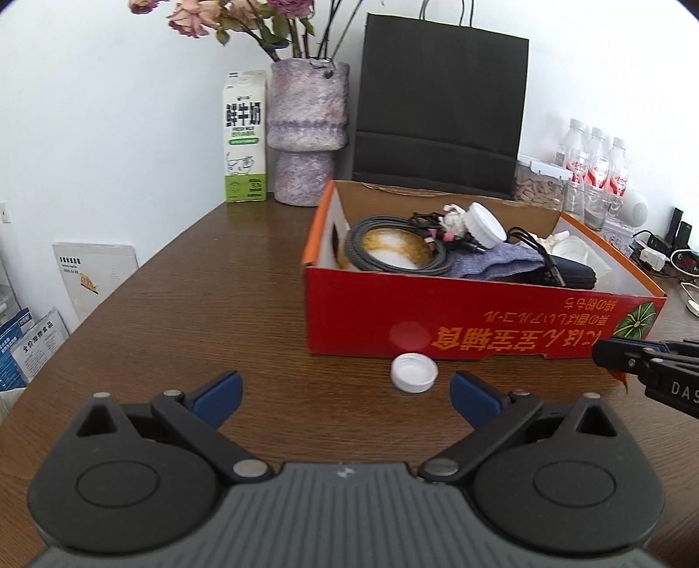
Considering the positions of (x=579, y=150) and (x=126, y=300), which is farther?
(x=579, y=150)

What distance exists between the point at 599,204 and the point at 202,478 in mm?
571

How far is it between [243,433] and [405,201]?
32.1 cm

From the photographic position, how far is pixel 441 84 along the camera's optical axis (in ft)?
1.297

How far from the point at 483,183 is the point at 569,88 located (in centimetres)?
32.0

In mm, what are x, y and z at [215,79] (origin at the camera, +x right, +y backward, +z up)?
(-260, -503, 419)

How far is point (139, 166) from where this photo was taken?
1.994 feet

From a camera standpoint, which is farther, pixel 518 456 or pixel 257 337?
pixel 257 337

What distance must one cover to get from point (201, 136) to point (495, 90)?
55.4cm

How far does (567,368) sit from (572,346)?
1.9cm

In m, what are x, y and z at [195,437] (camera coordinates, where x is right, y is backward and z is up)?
(-0.037, -0.067, -0.035)

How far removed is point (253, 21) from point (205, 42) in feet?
0.603

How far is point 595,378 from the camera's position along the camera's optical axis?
207 millimetres

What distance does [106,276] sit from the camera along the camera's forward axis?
786 millimetres

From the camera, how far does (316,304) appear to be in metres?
0.202

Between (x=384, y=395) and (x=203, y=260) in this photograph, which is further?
(x=203, y=260)

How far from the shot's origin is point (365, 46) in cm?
38.0

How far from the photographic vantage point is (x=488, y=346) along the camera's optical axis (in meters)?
0.218

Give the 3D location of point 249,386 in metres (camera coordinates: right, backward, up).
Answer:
(-0.064, -0.201, -0.061)

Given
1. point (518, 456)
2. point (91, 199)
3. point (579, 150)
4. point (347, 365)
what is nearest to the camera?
point (518, 456)

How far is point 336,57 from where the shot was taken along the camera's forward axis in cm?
46.6

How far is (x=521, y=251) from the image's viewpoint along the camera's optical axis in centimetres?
23.9

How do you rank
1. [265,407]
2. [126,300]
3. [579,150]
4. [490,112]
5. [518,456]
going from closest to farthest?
[518,456] → [265,407] → [126,300] → [490,112] → [579,150]
